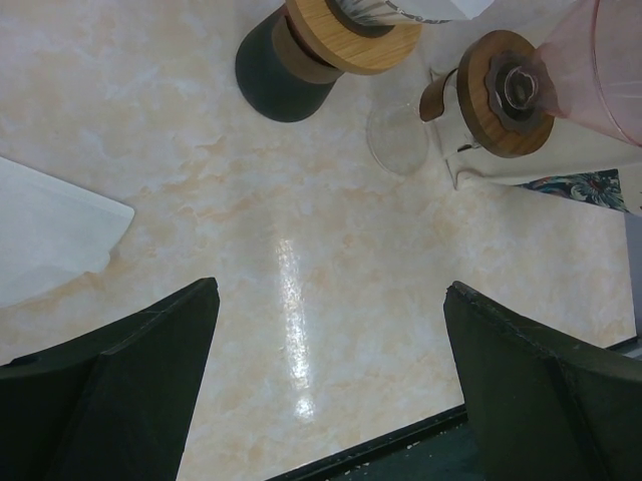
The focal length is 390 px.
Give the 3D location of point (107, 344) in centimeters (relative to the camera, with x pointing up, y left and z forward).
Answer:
(-2.3, 4.8, 8.5)

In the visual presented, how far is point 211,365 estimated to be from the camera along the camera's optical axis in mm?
337

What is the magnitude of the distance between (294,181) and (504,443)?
1.016 ft

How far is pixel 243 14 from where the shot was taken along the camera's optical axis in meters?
0.36

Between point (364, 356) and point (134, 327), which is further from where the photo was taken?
point (364, 356)

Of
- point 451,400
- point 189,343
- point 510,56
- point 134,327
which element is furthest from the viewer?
point 451,400

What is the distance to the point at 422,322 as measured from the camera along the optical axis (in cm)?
44.0

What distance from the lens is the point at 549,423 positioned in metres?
0.08

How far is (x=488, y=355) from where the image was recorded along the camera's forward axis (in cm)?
10.7

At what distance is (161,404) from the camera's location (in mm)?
102

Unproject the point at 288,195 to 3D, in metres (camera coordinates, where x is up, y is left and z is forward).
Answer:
(0.043, 0.036, 0.374)

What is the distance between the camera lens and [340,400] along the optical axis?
39.1 centimetres

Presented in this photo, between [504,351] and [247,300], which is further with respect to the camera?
[247,300]

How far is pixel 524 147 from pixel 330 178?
17.6cm

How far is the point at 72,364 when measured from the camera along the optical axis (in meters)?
0.07

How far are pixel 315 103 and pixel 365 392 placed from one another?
0.950ft

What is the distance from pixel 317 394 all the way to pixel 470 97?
0.29 meters

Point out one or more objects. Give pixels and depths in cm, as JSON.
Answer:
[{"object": "counter", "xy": [302, 200], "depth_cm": 38.0}, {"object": "flat filter", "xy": [50, 235], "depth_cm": 28.7}]
